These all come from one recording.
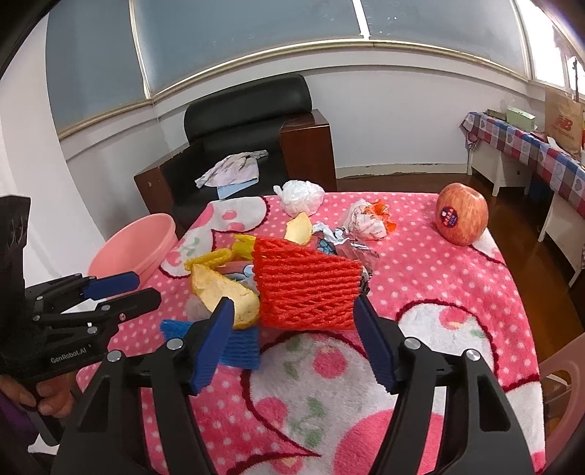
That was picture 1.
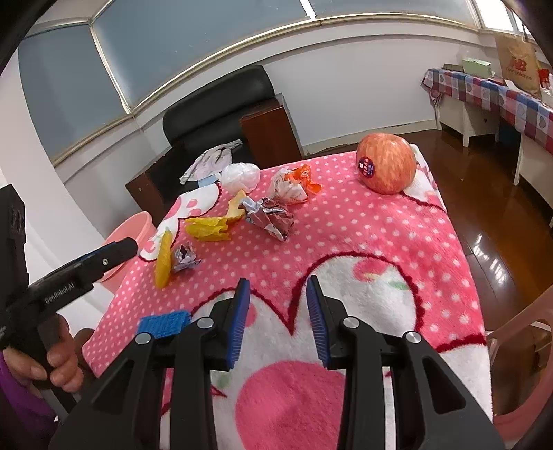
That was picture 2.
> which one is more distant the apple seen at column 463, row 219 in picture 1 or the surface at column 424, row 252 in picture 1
the surface at column 424, row 252 in picture 1
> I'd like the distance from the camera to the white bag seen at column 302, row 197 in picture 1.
around 32.6 centimetres
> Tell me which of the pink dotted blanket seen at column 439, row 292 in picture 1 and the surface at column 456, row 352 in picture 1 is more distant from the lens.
the pink dotted blanket seen at column 439, row 292 in picture 1
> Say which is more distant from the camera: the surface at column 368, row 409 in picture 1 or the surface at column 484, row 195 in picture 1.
the surface at column 484, row 195 in picture 1
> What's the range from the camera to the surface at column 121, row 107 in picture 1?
around 93.1 centimetres
